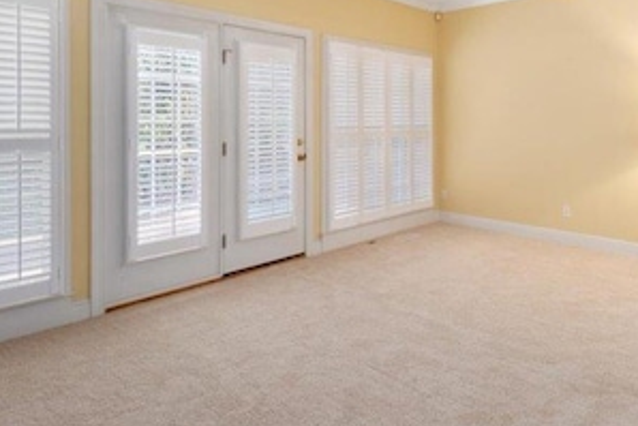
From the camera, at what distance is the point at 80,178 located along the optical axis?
11.7 feet

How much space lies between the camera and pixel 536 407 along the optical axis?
234 cm

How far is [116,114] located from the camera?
11.9 feet

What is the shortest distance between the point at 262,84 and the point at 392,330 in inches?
90.4

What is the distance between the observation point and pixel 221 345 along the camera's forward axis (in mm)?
3216

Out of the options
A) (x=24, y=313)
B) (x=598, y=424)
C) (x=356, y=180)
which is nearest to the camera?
(x=598, y=424)

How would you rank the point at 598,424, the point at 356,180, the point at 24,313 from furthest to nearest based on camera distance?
the point at 356,180, the point at 24,313, the point at 598,424

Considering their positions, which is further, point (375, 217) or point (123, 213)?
point (375, 217)

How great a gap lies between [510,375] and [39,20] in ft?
11.0

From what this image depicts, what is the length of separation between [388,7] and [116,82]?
9.96 feet

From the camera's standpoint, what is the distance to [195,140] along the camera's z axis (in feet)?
13.2

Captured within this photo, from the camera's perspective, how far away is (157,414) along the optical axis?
8.38ft

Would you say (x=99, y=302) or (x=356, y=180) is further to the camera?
(x=356, y=180)

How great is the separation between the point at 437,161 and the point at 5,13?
4484 mm

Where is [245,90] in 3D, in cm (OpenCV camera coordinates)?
(-57, -103, 422)

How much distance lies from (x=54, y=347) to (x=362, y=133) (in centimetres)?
315

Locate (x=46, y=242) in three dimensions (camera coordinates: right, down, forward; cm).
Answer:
(-161, 13, 347)

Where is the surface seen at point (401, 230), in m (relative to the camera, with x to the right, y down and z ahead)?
(0.98, 0.15, 5.83)

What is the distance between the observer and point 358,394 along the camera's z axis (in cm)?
258

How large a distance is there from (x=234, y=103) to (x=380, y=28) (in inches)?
79.7

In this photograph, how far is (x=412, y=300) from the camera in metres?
3.75

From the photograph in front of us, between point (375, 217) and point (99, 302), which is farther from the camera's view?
point (375, 217)

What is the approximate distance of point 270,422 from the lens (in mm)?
2415
